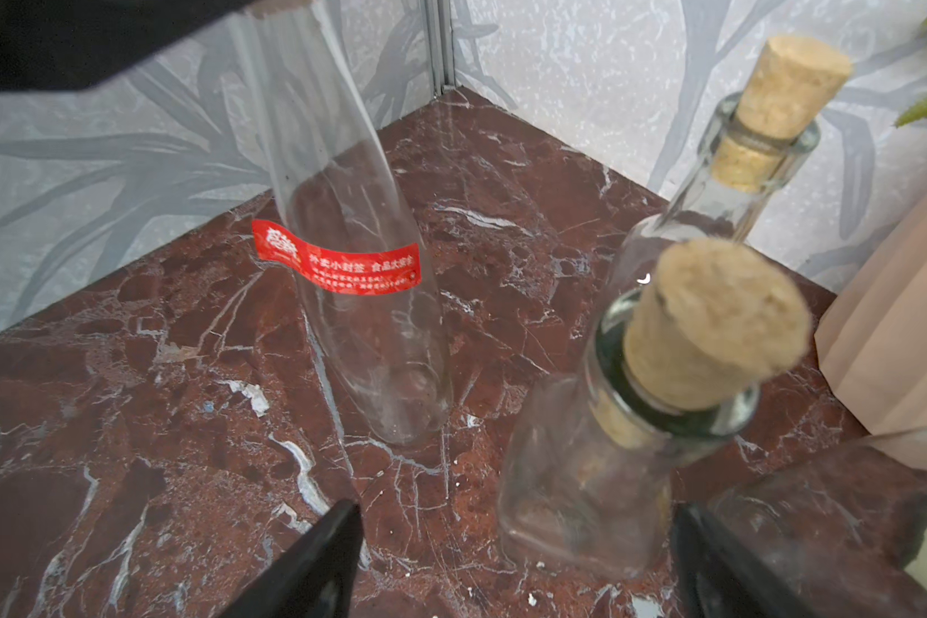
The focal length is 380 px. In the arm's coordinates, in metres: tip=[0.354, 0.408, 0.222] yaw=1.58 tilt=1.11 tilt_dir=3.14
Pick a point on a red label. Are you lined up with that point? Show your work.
Red label: pixel (338, 266)
Going straight down, the gripper lands at: (508, 571)
Error right in the picture ≈ -0.075 m
Error up in the picture ≈ 0.088 m
Picture right, in the arm's axes = (cos(yaw), sin(yaw)) = (cos(1.58), sin(1.58)) = (-0.009, 1.000)
Picture up, in the arm's axes = (-sin(yaw), cos(yaw)) = (-1.000, -0.009)
Move = error right · picture right + error up · picture up = -0.075 · (-0.009, 1.000) + 0.088 · (-1.000, -0.009) = (-0.087, -0.076) m
New position = tip + move = (0.354, 0.408) + (-0.087, -0.076) = (0.267, 0.332) m
Length of the move = √((-0.087)² + (-0.076)²) = 0.116 m
Lined up (within 0.02 m)? 0.116 ≥ 0.02, so no
